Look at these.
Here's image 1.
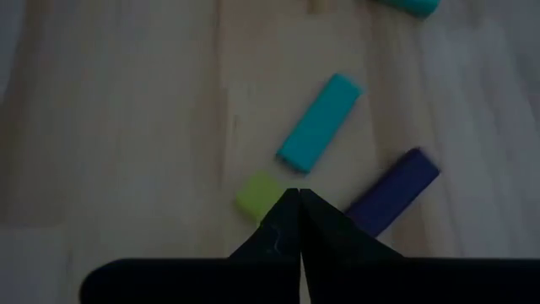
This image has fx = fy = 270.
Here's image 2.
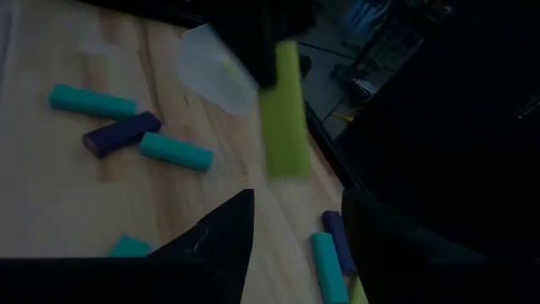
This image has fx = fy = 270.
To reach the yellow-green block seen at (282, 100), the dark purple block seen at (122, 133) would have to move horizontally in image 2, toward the right.
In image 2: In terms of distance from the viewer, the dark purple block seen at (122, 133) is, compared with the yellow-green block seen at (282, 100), farther.
